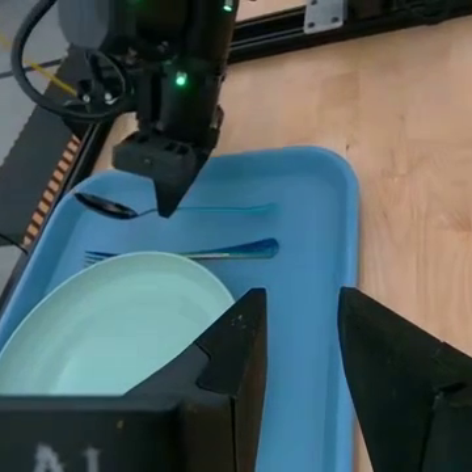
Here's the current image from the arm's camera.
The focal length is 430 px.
Question: Would the fork at column 260, row 249 need to move right to be level horizontally with the gripper, the gripper staying put? Answer yes or no.
Answer: Yes.

Question: Would a person carrying the plate at column 133, row 308 over to the fork at column 260, row 249 have to move it toward the right or the left side of the photo?
Answer: Right.

